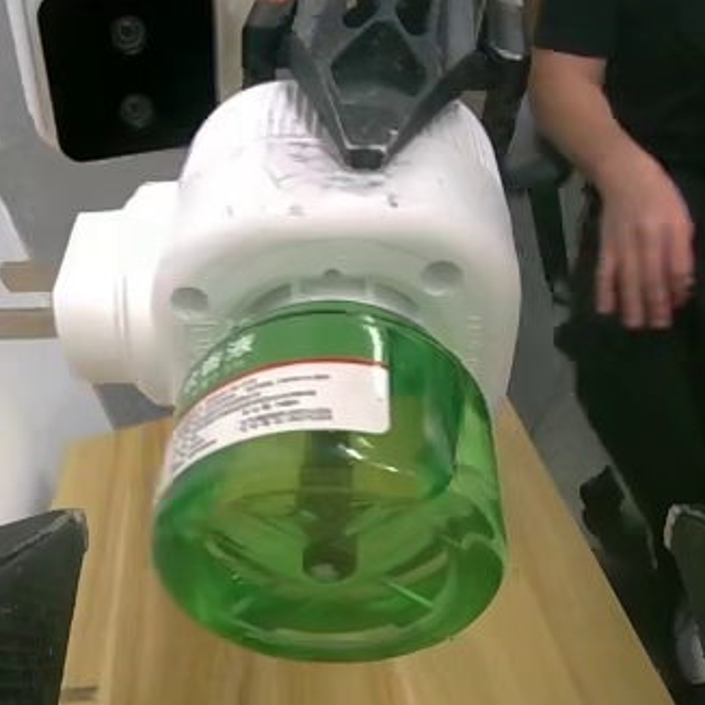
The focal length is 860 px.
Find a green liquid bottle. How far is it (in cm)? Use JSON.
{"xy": [327, 528], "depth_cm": 9.7}
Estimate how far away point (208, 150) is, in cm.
12.3
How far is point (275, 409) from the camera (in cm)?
9.4
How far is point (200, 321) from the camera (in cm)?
11.5
